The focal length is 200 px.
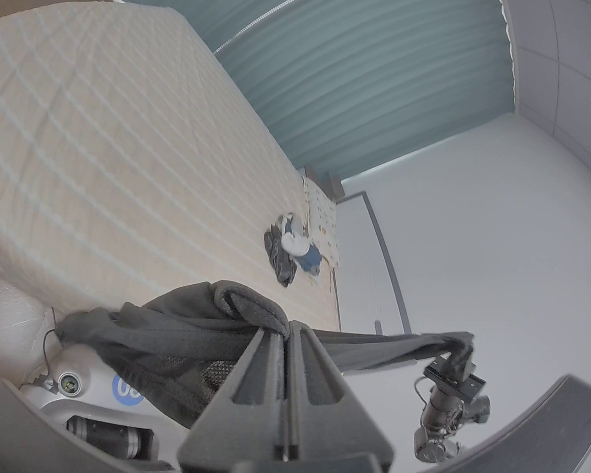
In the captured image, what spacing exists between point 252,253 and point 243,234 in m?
0.08

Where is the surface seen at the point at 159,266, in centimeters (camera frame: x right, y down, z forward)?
(-30.4, 7.2, 40.0)

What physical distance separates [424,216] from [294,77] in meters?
1.50

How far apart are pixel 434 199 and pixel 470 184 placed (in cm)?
34.6

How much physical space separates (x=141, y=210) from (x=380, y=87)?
1.90m

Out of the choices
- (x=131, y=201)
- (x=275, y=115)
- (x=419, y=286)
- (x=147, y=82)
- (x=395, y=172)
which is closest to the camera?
(x=131, y=201)

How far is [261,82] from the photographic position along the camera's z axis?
1373 mm

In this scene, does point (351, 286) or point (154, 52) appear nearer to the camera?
point (154, 52)

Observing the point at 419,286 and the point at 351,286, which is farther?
the point at 351,286

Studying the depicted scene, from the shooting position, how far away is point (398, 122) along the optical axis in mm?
1625

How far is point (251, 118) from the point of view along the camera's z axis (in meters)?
1.17

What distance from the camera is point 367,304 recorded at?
1.29 meters

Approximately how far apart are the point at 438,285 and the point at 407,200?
77.2 centimetres

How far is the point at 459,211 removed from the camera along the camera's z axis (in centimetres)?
128.4

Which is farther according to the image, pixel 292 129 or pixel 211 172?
pixel 292 129

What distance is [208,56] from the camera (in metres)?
0.88

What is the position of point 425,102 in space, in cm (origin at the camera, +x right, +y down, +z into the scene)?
(120.8, -119.5, 144.7)

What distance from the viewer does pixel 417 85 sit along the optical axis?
1.34 m

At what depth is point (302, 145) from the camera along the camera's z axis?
184.8 centimetres

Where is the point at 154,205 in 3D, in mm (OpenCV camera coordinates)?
(-342, -72, 427)

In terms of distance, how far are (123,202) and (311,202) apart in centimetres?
130.2

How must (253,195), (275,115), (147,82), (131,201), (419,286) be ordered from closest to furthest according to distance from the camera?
(131,201) → (147,82) → (253,195) → (419,286) → (275,115)

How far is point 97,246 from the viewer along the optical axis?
282 mm
